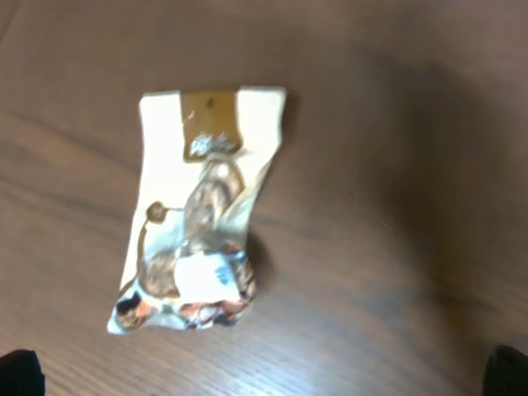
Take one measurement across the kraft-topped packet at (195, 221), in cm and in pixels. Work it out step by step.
Actual size ≈ 20.9 cm
Edge pixels: (180, 327), (214, 92)
Apparent size = sqrt((214 - 180)^2 + (327 - 92)^2) = 237 px
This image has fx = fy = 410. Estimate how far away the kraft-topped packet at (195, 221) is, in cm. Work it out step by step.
Depth = focal length * actual size / apparent size = 410 * 20.9 / 237 = 36.2 cm
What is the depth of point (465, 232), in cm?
34.8
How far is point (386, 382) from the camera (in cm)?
34.3
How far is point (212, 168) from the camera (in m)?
0.36
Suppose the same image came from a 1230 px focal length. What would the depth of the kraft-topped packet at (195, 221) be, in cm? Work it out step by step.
Depth = focal length * actual size / apparent size = 1230 * 20.9 / 237 = 108.5 cm
